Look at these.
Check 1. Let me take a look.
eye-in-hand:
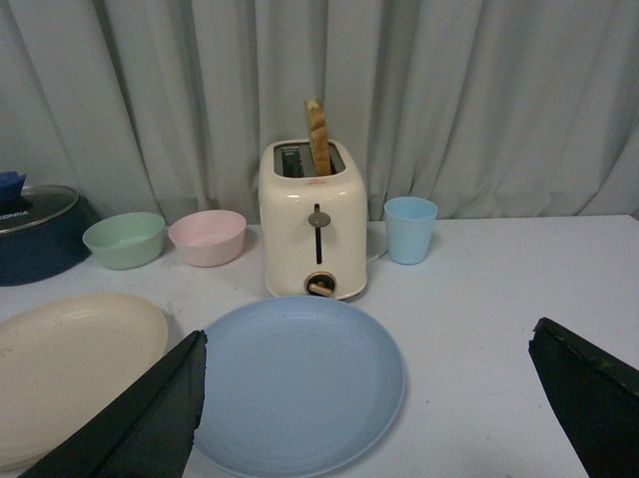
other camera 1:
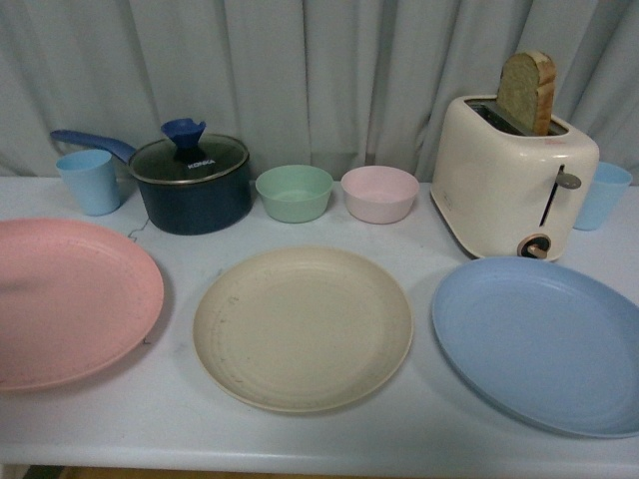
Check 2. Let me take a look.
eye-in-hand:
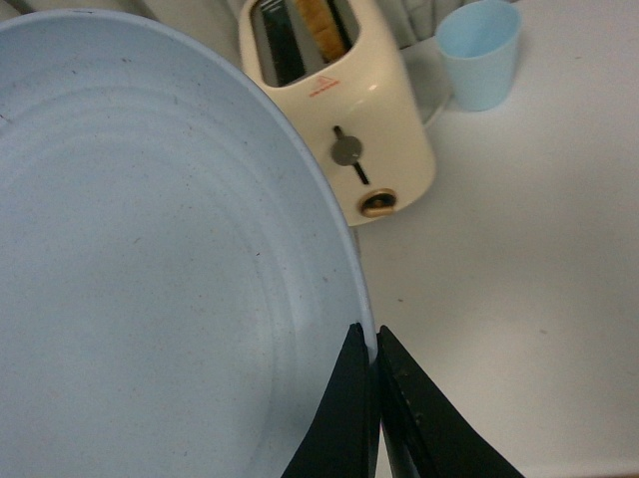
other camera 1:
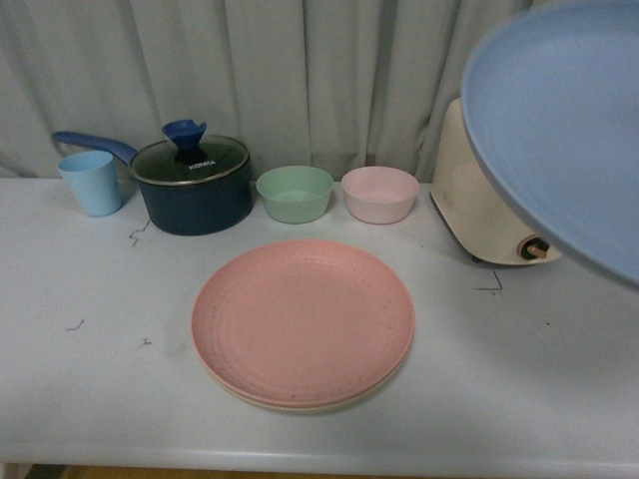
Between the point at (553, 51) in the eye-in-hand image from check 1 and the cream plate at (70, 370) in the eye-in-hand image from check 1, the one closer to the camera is the cream plate at (70, 370) in the eye-in-hand image from check 1.
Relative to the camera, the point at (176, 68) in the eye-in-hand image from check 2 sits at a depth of 0.119 metres.
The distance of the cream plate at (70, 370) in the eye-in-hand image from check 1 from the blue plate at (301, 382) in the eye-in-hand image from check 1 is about 0.249 metres.
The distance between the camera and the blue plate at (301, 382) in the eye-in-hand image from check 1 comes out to 0.404 metres.
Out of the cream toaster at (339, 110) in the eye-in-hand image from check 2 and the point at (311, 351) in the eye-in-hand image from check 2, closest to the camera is the point at (311, 351) in the eye-in-hand image from check 2.
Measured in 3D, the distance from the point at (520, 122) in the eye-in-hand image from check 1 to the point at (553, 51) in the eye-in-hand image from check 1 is 0.100 metres.
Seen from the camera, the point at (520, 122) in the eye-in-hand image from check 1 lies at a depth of 0.602 metres.
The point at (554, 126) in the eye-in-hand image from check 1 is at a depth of 0.611 metres.
